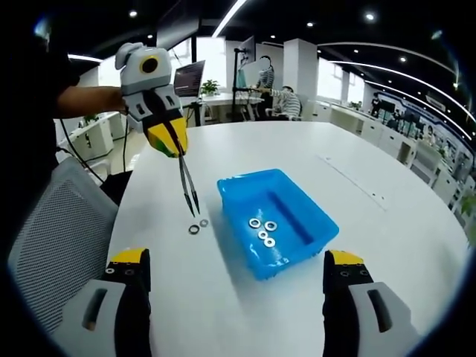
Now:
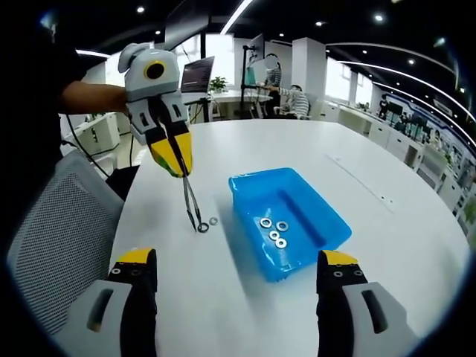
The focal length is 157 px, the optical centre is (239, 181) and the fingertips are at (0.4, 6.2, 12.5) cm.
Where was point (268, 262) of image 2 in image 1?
[257, 260]
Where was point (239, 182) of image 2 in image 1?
[227, 185]
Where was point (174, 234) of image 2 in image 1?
[166, 235]
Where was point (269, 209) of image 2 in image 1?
[258, 210]
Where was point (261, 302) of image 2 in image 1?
[251, 299]
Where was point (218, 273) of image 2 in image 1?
[209, 272]
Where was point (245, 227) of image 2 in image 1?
[234, 227]
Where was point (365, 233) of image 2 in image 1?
[357, 230]
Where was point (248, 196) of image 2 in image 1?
[236, 198]
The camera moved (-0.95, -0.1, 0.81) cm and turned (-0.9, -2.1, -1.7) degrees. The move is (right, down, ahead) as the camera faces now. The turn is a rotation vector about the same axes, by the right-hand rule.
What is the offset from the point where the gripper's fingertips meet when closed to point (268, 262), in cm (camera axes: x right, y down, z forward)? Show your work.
Match in image 1: (257, 260)
Lens distortion: too large to triangulate
Depth: about 13.8 cm
Right of the camera: about 2.9 cm
Down from the camera: about 7.9 cm
Offset = (right, down, depth) - fingertips = (2.9, 7.9, 13.8) - (0.4, 6.2, 12.5) = (2.5, 1.7, 1.3) cm
Between the fingers? maybe
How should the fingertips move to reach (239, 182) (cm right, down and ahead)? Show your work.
Match in image 1: (227, 185)
Lens distortion: small
Without the rotation = (227, 185) rotated by (0.9, 2.1, 1.7) degrees = (233, 182)
Disparity in x = 233 - 239 = -6 px, too small to triangulate
Depth: about 25.6 cm
Right of the camera = (x - centre x) * depth / focal length = (239 - 239) * 25.6 / 157 = 0.0 cm
Down from the camera = (y - centre y) * depth / focal length = (182 - 181) * 25.6 / 157 = 0.2 cm
Offset = (right, down, depth) - fingertips = (0.0, 0.2, 25.6) - (0.4, 6.2, 12.5) = (-0.4, -6.0, 13.1) cm
Between the fingers? no
